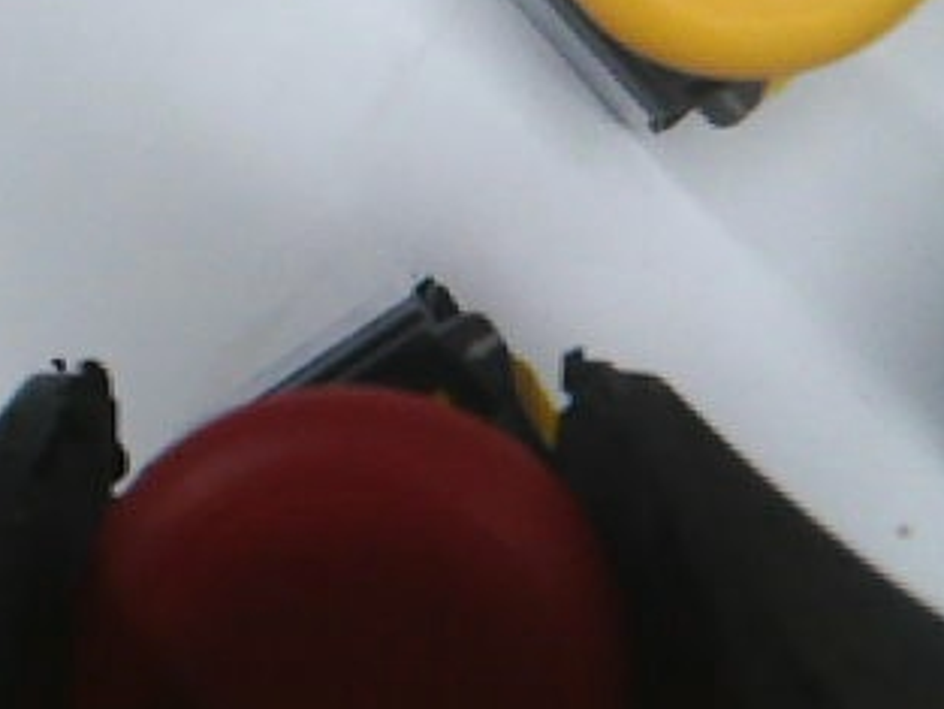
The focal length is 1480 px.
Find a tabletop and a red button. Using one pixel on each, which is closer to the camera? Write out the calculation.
Tabletop: pixel (119, 85), depth: about 20.9 cm
Red button: pixel (348, 641), depth: about 9.3 cm
Depths: 9.3 < 20.9
Answer: red button
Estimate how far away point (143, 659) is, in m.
0.094
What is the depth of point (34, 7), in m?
0.209
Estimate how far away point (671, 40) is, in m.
0.131
